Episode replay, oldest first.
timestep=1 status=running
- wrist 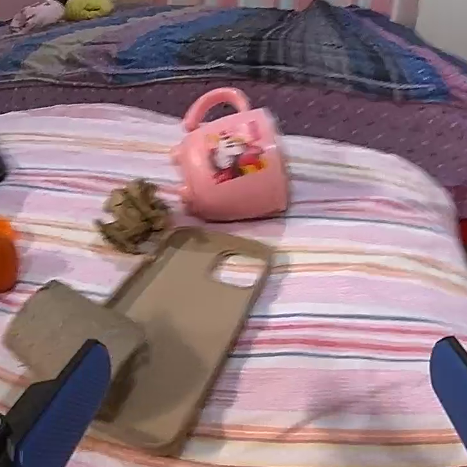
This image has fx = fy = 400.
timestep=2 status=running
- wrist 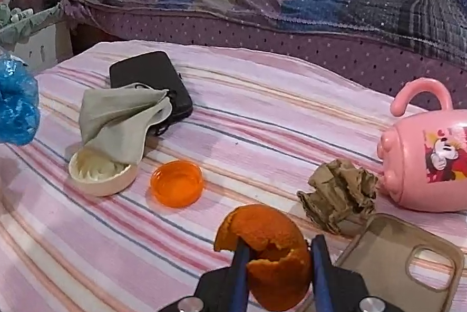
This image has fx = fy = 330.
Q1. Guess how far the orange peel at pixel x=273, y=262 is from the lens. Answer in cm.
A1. 10.5

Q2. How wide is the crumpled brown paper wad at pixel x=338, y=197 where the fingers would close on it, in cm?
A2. 4.8

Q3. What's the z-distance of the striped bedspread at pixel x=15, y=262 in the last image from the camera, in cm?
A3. 16.2

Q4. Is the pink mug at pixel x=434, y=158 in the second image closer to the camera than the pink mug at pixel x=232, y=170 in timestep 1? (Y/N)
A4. Y

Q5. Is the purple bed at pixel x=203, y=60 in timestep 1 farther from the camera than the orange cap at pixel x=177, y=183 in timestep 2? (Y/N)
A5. Y

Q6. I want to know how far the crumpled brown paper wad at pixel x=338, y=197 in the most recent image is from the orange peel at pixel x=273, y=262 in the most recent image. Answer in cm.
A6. 11.5

